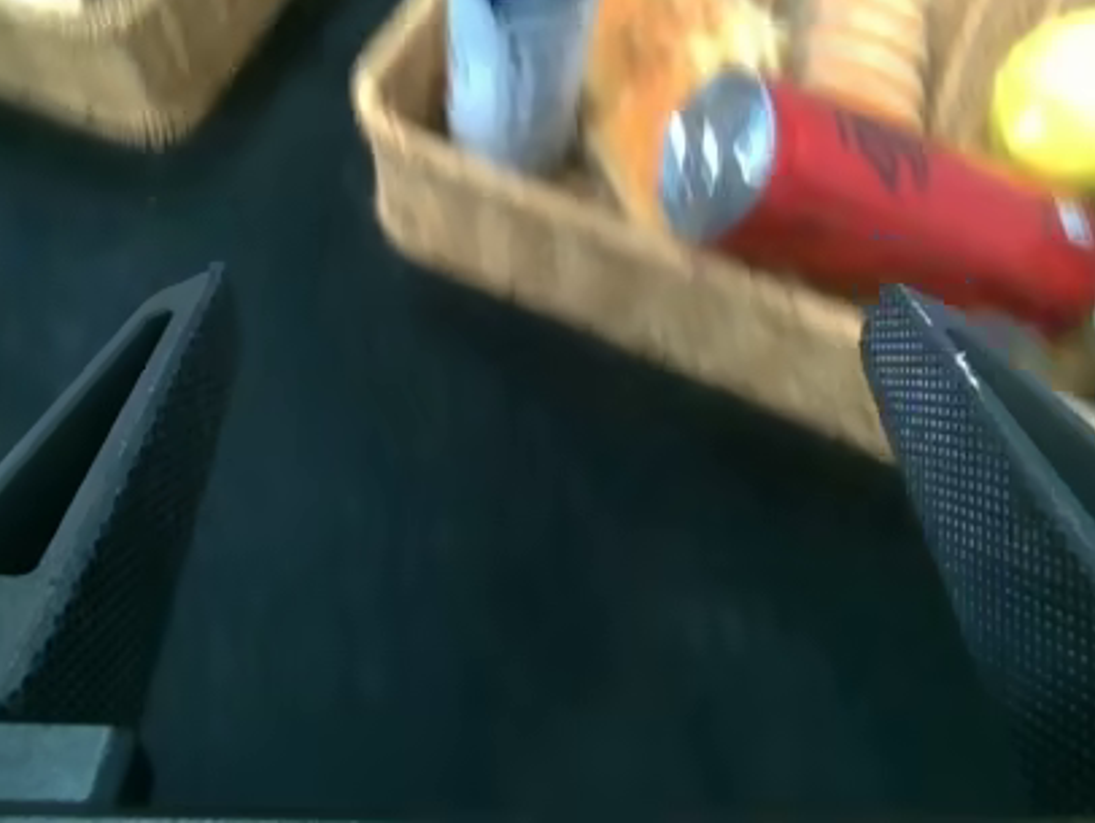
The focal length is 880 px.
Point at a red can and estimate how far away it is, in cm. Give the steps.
Location: (805, 187)
Endpoints: (853, 293), (914, 135)
Size in the image = √((914 - 853)² + (293 - 135)²) = 169 px
Actual size ≈ 4.9 cm
Distance from the camera = focal length · actual size / size in the image = 880 · 4.9 / 169 = 25.5 cm
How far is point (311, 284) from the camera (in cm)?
34.6
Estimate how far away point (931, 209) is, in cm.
25.6
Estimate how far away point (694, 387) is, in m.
0.324
